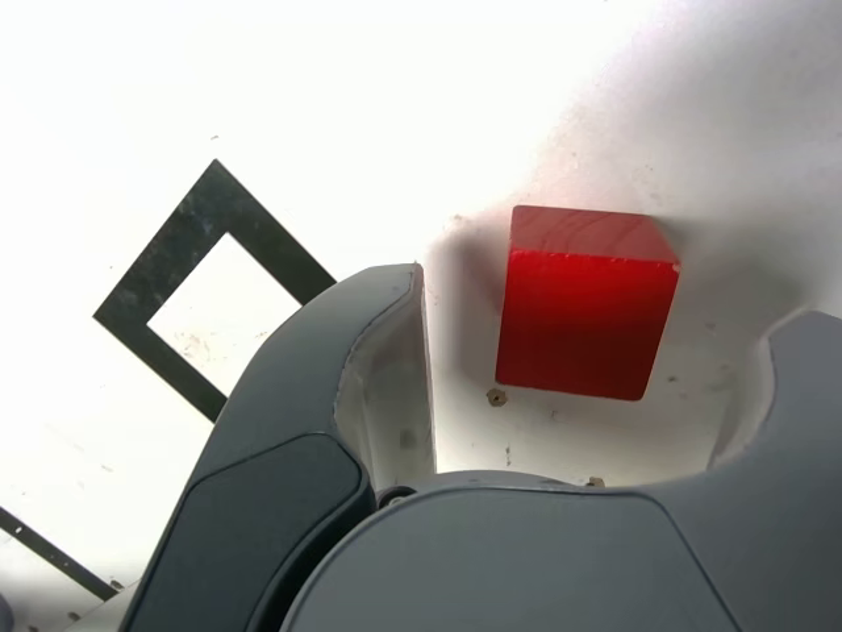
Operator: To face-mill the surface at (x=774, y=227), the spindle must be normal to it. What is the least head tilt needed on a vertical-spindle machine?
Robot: 0 deg
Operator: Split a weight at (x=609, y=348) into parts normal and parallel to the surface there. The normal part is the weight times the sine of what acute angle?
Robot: 89 deg
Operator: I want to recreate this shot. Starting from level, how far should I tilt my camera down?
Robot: 61 deg
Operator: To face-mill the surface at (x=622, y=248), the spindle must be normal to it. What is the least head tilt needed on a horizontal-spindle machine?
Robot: 0 deg
